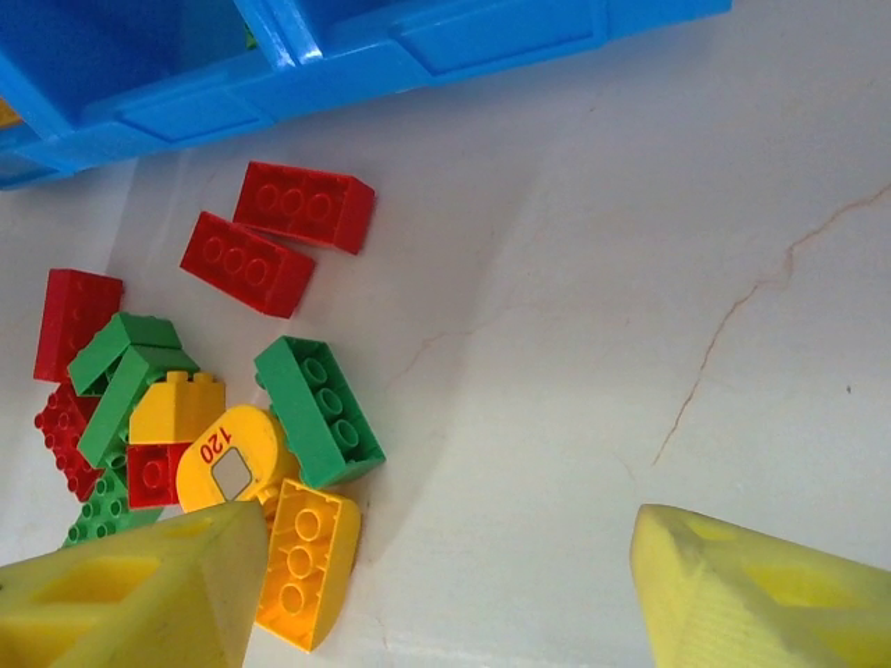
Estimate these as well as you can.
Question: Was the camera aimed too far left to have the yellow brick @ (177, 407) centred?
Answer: no

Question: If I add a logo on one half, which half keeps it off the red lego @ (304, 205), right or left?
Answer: right

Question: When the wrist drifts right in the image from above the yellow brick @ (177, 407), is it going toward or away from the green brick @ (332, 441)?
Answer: toward

